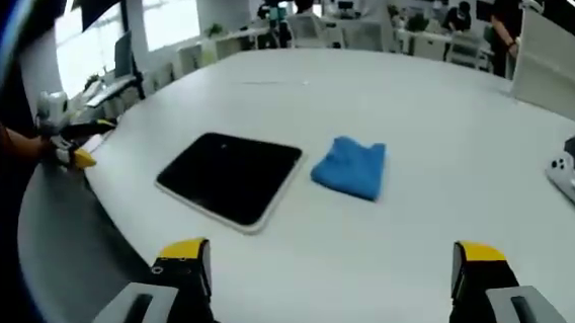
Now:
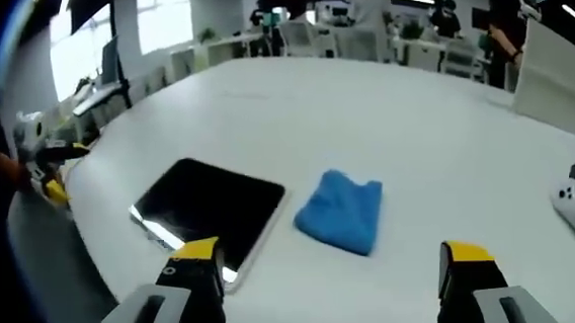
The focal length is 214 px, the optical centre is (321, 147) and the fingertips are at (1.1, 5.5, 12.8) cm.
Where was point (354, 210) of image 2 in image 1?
[361, 165]
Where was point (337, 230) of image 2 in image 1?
[347, 181]
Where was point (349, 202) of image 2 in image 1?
[357, 159]
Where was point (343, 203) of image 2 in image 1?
[351, 161]
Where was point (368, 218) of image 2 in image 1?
[374, 171]
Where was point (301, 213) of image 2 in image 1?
[316, 168]
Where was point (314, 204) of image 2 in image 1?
[327, 161]
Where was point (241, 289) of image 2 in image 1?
[264, 230]
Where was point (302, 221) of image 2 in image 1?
[316, 174]
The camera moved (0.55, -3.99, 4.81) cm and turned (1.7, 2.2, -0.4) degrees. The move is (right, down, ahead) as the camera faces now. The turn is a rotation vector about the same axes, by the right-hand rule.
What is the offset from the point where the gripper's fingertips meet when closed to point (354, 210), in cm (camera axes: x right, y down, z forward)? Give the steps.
Same point in image 1: (361, 165)
Lens distortion: too large to triangulate
Depth by eye ≈ 23.7 cm
Right of the camera ≈ 3.9 cm
Down from the camera ≈ 7.2 cm
Offset = (right, down, depth) - fingertips = (3.9, 7.2, 23.7) - (1.1, 5.5, 12.8) = (2.8, 1.7, 10.9) cm
Would closing now pinch that exact spot? no
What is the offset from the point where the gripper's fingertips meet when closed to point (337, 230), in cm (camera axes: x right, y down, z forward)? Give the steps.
Same point in image 1: (347, 181)
Lens distortion: too large to triangulate
Depth by eye ≈ 21.8 cm
Right of the camera ≈ 1.8 cm
Down from the camera ≈ 8.9 cm
Offset = (right, down, depth) - fingertips = (1.8, 8.9, 21.8) - (1.1, 5.5, 12.8) = (0.7, 3.4, 9.0) cm
Would closing now pinch that exact spot? no
